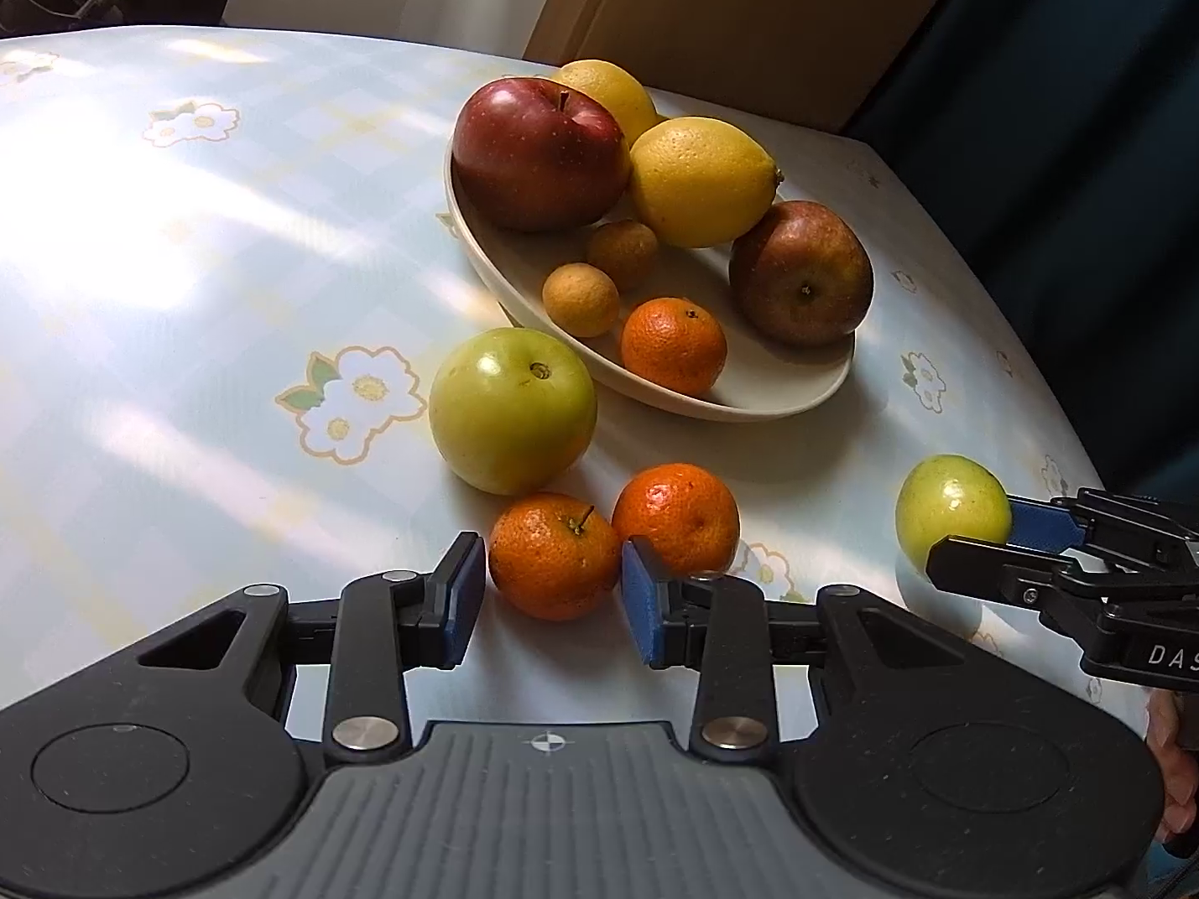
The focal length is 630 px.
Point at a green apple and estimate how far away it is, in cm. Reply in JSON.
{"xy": [512, 407], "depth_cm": 15.9}
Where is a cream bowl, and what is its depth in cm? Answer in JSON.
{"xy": [730, 412], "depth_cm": 20.3}
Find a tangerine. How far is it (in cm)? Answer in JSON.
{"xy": [554, 558], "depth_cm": 14.6}
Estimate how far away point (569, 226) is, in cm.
23.7
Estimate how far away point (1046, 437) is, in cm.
35.8
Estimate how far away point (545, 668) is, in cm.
16.1
